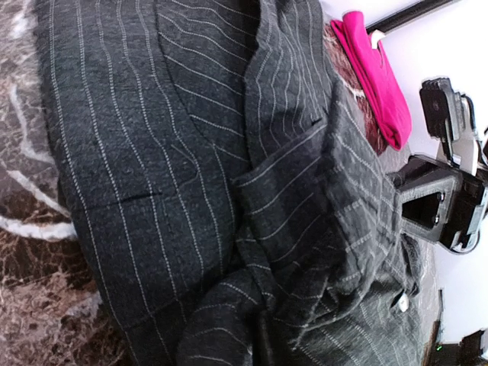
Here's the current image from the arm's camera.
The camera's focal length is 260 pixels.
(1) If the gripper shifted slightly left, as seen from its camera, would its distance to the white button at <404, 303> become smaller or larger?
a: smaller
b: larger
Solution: b
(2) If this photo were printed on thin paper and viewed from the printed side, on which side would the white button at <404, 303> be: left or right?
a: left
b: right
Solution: b
